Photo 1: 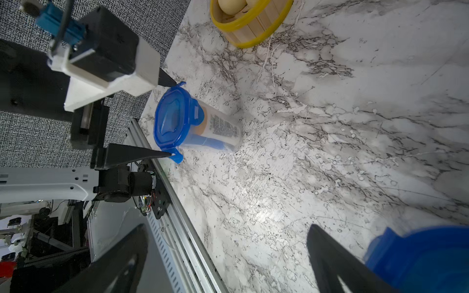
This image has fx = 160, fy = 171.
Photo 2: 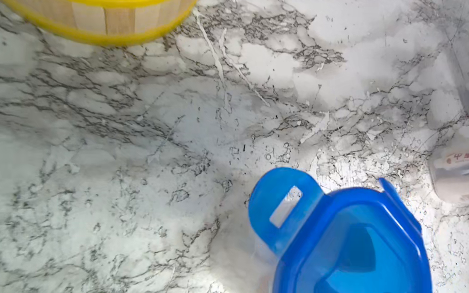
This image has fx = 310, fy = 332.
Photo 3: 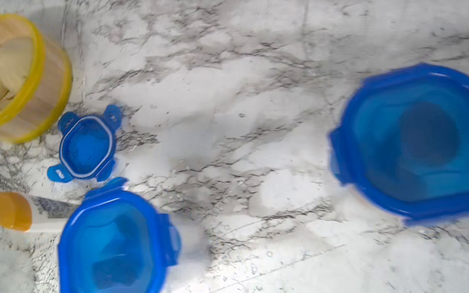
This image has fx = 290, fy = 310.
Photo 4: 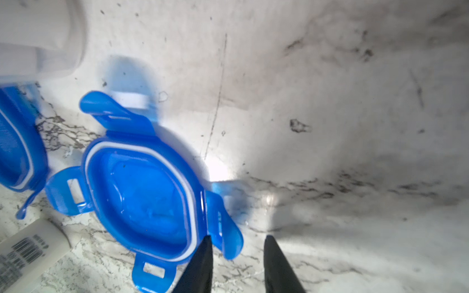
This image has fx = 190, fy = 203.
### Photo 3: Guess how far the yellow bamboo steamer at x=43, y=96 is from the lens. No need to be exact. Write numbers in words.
Thirty-eight centimetres.

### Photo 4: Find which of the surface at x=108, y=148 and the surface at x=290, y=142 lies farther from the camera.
The surface at x=108, y=148.

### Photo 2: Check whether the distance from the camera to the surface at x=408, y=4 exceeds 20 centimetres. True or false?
True.

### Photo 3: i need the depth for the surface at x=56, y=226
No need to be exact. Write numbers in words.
Twenty-nine centimetres.

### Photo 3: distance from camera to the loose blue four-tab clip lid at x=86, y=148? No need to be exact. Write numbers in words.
Thirty-nine centimetres.

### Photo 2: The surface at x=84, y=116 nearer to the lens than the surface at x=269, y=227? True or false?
False.

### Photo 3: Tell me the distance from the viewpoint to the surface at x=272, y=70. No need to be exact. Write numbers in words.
Thirty-seven centimetres.

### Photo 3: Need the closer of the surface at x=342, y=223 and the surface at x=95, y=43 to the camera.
The surface at x=342, y=223.

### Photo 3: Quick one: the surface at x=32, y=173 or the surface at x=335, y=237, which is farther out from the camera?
The surface at x=32, y=173.

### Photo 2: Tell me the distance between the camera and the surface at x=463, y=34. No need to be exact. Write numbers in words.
Forty centimetres.

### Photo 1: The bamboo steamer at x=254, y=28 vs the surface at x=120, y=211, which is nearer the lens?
The bamboo steamer at x=254, y=28.

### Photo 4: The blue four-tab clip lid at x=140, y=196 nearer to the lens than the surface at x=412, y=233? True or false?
False.

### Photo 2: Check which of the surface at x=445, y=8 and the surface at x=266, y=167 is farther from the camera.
The surface at x=445, y=8.

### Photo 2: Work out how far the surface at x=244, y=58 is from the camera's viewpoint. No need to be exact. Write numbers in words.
Twenty-eight centimetres.

